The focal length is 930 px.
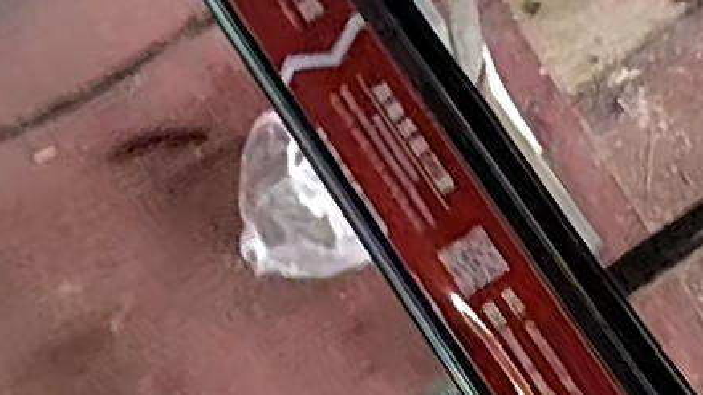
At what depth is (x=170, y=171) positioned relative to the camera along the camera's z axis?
1.549 metres

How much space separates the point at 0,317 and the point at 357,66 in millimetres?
1228

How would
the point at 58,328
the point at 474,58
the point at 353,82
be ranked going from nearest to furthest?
the point at 353,82 < the point at 474,58 < the point at 58,328

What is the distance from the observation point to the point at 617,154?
145.3 centimetres

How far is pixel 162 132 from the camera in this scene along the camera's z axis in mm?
1566

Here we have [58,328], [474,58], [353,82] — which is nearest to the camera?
[353,82]

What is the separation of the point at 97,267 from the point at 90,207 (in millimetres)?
97

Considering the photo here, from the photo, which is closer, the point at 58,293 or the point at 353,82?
the point at 353,82

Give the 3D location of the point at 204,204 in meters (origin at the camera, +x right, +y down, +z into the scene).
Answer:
(-0.220, 0.012, 1.529)

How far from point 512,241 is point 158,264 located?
1.156m

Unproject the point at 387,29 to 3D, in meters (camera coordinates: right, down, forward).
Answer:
(0.020, -0.088, 0.495)

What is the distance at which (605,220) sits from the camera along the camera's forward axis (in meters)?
1.439

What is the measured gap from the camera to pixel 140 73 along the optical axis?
1.611 meters

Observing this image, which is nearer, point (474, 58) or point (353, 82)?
point (353, 82)

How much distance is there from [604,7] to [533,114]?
0.226 meters

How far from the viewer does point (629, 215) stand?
4.710 ft

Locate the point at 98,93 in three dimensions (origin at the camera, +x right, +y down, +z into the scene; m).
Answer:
(-0.399, -0.167, 1.638)

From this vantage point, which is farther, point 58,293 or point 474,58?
point 58,293

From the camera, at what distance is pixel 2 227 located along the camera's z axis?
161.1 centimetres

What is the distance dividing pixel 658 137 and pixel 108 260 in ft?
2.921

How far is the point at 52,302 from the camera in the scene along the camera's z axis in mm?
1551

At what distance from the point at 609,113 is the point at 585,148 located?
7.2cm

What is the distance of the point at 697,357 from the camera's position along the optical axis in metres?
1.352
